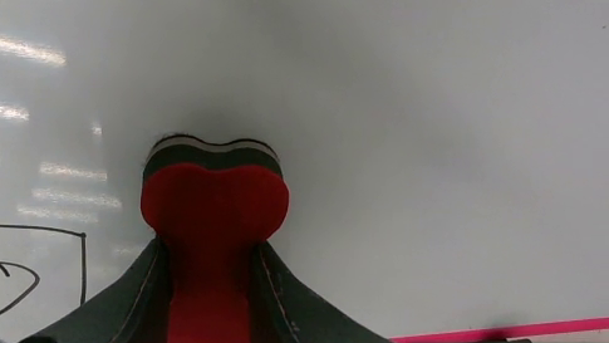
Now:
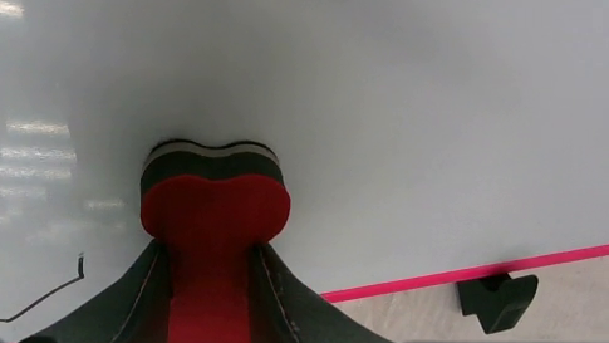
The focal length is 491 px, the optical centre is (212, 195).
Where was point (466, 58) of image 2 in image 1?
[446, 127]
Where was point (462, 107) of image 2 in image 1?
[445, 172]
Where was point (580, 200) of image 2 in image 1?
[573, 268]
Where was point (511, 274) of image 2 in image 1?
[508, 339]
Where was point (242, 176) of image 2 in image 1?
moved
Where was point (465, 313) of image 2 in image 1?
out of view
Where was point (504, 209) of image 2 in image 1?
[494, 272]
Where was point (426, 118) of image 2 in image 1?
[410, 181]
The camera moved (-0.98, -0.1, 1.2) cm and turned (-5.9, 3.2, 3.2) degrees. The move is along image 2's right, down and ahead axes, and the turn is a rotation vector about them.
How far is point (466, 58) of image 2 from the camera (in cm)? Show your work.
In image 1: (446, 127)
Lens distortion: small
Without the rotation = (446, 127) rotated by (5.9, -3.2, -3.2) degrees = (412, 65)
Disparity in x = 412 - 466 = -54 px
Pixels from centre = 412 - 212 = 200 px
Depth = (focal length * move right - pixels from centre * move ahead) / disparity = (491 * (-0.98) - 200 * 1.2) / (-54) = (-481.18 - 240) / (-54) = -721.18 / (-54) = 13.4 cm
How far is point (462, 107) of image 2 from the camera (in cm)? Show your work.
In image 1: (445, 172)
Lens distortion: small
Without the rotation = (445, 172) rotated by (5.9, -3.2, -3.2) degrees = (412, 110)
Disparity in x = 412 - 462 = -50 px
Pixels from centre = 412 - 212 = 200 px
Depth = (focal length * move right - pixels from centre * move ahead) / disparity = (491 * (-0.98) - 200 * 1.2) / (-50) = (-481.18 - 240) / (-50) = -721.18 / (-50) = 14.4 cm
